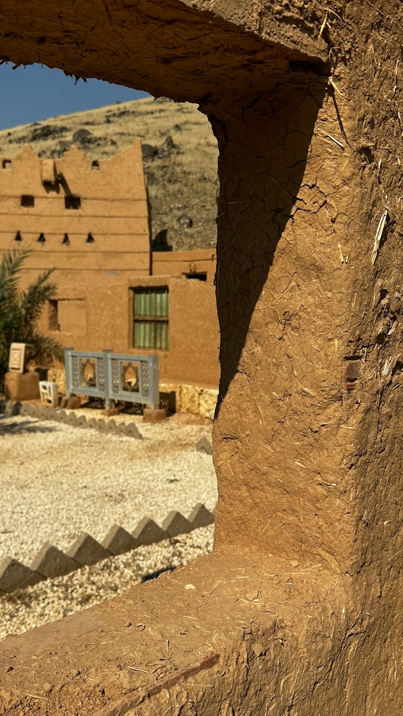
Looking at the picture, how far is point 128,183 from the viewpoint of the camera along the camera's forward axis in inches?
731

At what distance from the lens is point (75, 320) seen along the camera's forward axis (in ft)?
52.8

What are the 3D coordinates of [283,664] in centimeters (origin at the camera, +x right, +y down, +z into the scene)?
(20, 76, 155)

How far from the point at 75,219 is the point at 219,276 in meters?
17.4

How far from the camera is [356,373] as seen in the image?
169cm

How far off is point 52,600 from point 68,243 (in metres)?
15.6

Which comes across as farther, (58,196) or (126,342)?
(58,196)

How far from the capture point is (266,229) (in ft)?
5.95

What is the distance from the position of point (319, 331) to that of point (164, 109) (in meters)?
66.1

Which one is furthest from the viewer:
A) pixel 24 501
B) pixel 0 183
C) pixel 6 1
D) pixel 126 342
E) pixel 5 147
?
pixel 5 147

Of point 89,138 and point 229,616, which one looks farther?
point 89,138

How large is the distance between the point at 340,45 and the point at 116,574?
3.98 m

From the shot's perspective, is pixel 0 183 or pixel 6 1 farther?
pixel 0 183

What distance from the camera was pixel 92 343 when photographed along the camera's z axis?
1275 centimetres

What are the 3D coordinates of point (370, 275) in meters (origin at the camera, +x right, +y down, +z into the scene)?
(0.44, -0.22, 1.68)

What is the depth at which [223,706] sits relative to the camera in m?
1.40

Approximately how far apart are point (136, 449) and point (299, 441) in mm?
6892

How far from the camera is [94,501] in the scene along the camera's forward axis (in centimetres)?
633

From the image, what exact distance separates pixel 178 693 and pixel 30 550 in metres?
4.14

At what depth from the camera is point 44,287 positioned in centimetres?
1398

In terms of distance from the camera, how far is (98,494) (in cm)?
656

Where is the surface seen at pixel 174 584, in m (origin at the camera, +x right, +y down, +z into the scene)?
(-0.08, 0.63, 1.74)

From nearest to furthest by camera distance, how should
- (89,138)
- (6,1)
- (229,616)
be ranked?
(6,1)
(229,616)
(89,138)
